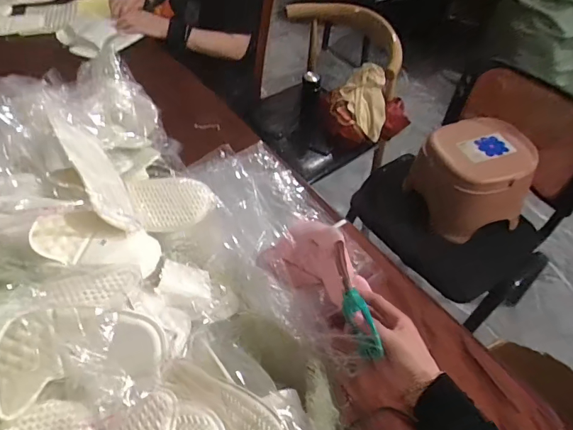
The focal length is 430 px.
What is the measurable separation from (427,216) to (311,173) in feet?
1.328

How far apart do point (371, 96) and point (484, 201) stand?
481mm

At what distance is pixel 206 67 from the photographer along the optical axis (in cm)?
149.0

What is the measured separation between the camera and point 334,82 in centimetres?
246.5

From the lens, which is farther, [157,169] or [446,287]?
[446,287]

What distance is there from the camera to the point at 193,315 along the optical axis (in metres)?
0.619

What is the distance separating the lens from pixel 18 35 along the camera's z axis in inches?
48.54

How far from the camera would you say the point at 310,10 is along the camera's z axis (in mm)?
1428

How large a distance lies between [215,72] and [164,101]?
540mm

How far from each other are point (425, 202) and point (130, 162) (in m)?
0.830

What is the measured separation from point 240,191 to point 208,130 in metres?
0.252

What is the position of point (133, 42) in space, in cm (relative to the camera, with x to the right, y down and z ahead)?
(-43.7, -49.2, 123.3)

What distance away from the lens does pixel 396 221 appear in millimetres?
1466

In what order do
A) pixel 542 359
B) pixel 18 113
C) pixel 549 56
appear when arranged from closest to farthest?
1. pixel 18 113
2. pixel 542 359
3. pixel 549 56

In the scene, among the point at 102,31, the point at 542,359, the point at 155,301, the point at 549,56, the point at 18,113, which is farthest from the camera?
the point at 549,56

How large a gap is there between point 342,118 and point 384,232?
448 millimetres

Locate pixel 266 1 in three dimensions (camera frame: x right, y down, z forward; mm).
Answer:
(-63, -669, 1354)

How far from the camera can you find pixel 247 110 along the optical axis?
5.130 feet

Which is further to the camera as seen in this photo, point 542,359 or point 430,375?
point 542,359

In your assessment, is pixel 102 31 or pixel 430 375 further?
pixel 102 31

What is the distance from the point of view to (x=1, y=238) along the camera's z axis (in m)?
0.532

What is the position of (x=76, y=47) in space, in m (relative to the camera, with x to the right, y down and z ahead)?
(-0.565, -0.451, 1.158)

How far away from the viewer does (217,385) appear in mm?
481
